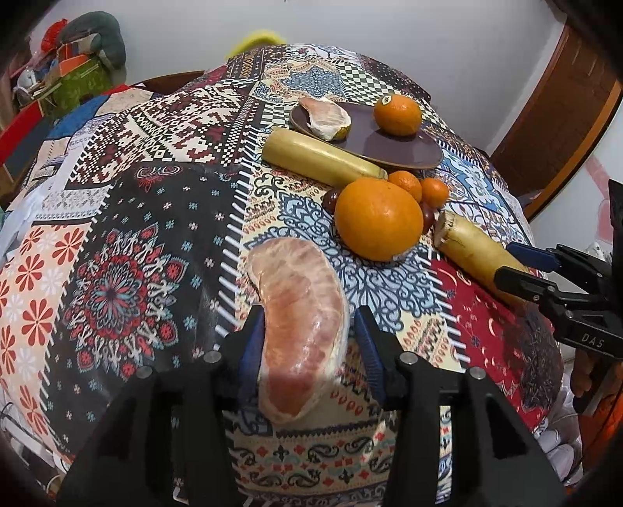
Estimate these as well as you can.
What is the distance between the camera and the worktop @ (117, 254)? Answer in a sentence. The worktop @ (117, 254) lies at roughly 12 cm from the camera.
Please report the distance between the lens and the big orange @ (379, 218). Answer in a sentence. The photo places the big orange @ (379, 218) at a depth of 14 cm.
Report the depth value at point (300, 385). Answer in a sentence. Looking through the camera, point (300, 385) is about 9 cm away.
